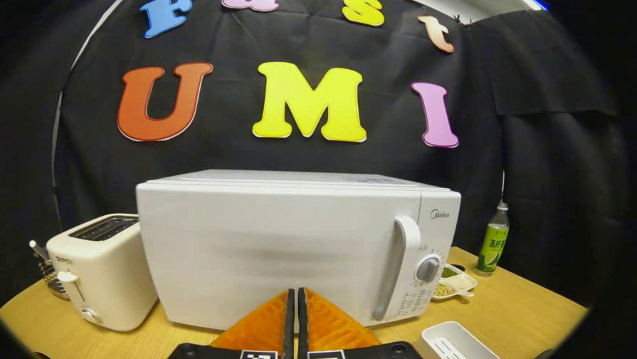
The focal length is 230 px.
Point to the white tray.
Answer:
(460, 354)

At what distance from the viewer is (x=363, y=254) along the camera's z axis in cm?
23.7

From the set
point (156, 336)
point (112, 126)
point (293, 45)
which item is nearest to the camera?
point (156, 336)

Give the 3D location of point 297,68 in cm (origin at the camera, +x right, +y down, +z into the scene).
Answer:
(-5.7, -40.5, 64.5)

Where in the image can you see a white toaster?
(95, 272)

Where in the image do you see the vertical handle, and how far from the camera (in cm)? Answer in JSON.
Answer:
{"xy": [401, 268], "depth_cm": 22.0}

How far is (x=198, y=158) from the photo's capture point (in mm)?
562

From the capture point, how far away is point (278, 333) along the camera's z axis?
0.092 meters

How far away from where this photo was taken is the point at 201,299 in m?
0.213

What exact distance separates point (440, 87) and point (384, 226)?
80.9 centimetres

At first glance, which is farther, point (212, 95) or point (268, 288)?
point (212, 95)

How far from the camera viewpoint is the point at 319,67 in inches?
26.18

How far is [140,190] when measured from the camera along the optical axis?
0.617 feet

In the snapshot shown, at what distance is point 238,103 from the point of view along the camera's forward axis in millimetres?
598

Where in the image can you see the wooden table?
[522, 318]

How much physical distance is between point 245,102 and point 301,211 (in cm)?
51.8

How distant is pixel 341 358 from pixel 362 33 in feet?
3.209

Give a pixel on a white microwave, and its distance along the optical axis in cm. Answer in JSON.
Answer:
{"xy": [288, 247], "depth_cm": 22.2}

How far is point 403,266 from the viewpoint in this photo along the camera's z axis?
0.221 meters

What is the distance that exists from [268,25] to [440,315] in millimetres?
1000

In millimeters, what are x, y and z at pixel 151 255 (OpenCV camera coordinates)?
(-190, 97, 196)

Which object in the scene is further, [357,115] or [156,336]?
[357,115]
